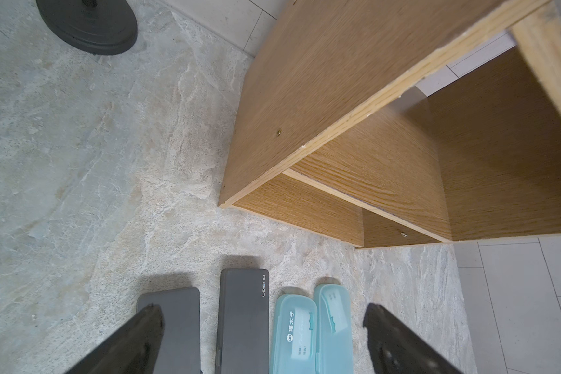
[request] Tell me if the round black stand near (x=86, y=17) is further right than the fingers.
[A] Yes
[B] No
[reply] B
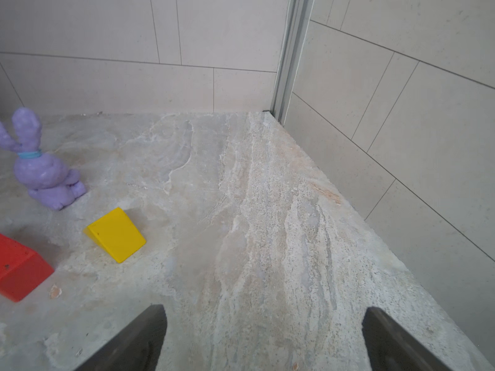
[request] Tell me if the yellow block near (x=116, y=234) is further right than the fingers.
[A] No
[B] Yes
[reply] A
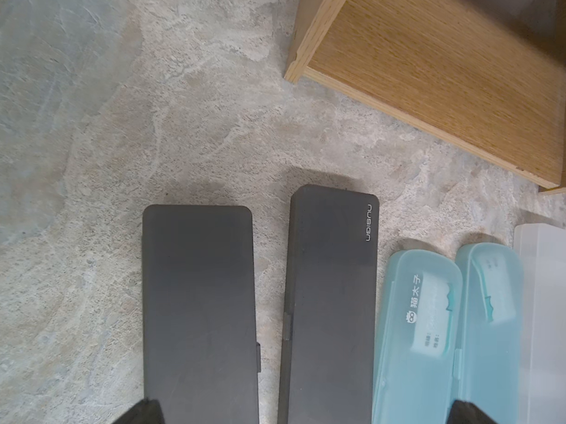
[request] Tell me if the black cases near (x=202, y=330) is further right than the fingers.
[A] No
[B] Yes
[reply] A
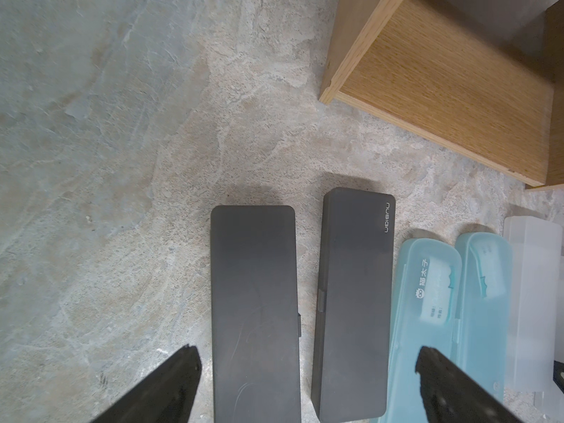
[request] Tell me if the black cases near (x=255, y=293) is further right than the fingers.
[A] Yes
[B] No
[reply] B
